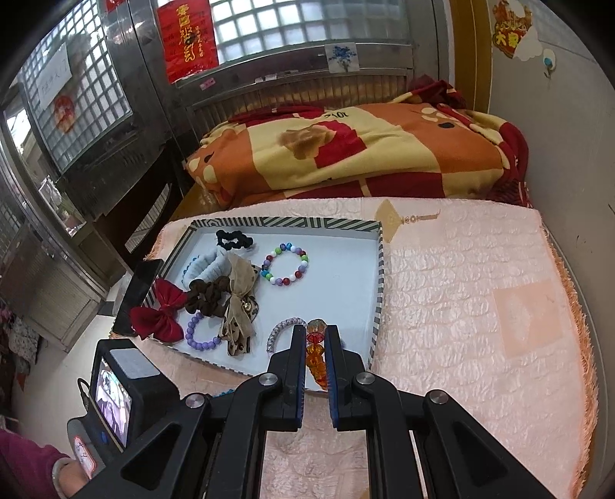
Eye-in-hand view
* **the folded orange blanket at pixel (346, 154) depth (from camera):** 0.347 metres
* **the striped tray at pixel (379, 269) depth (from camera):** 0.281 metres
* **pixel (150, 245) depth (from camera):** 0.533 metres
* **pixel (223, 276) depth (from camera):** 0.303 metres
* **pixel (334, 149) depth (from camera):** 0.350 metres
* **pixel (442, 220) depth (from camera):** 0.327 metres
